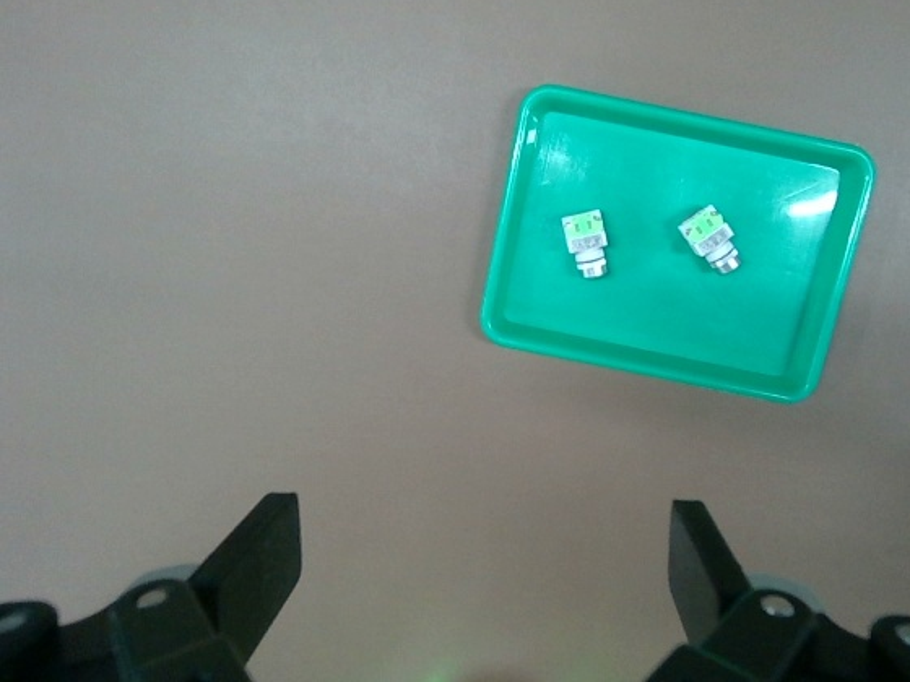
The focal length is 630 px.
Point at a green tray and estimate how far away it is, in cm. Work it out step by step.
Pixel: (745, 332)
Edge pixels: (501, 210), (847, 279)
Span in pixels = √((847 - 501)² + (279 - 210)²) = 353 px
Physical span ≈ 33.7 cm
Distance from the camera = focal length × physical span / span in pixels = 630 × 33.7 / 353 = 60.1 cm
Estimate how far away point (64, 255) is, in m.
0.651
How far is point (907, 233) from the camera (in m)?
0.612
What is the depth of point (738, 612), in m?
0.105
